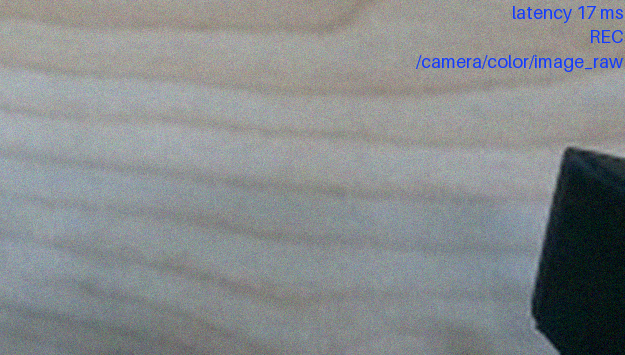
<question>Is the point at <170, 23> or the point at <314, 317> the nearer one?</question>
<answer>the point at <314, 317></answer>
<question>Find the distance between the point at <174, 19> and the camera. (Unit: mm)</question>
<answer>~145 mm</answer>
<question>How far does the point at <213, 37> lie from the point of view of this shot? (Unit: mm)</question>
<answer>~143 mm</answer>
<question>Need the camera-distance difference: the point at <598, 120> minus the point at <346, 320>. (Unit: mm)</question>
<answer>~24 mm</answer>
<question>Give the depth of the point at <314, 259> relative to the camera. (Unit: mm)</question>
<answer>~122 mm</answer>
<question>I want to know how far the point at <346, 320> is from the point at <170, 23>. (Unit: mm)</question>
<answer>~65 mm</answer>
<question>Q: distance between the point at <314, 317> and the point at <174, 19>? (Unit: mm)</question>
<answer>~63 mm</answer>
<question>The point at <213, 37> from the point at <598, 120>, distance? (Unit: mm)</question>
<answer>~66 mm</answer>
